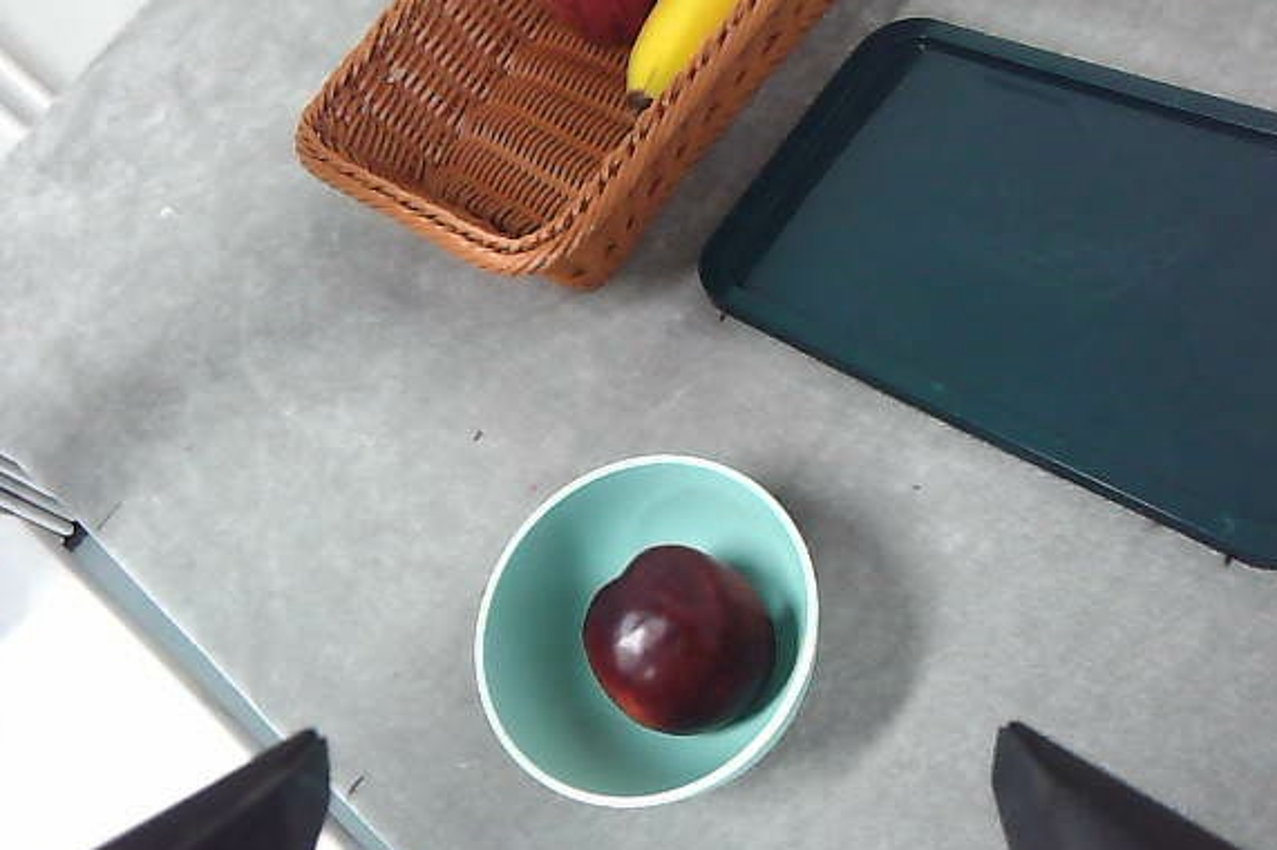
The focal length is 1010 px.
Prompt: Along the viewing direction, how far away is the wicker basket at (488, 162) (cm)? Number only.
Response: 51.5

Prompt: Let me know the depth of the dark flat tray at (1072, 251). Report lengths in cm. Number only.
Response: 38.7

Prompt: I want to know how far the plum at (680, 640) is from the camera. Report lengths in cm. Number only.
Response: 32.0

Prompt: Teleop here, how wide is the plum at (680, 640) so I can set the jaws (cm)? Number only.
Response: 6.1

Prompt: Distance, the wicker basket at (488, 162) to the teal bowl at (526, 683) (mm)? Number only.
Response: 286

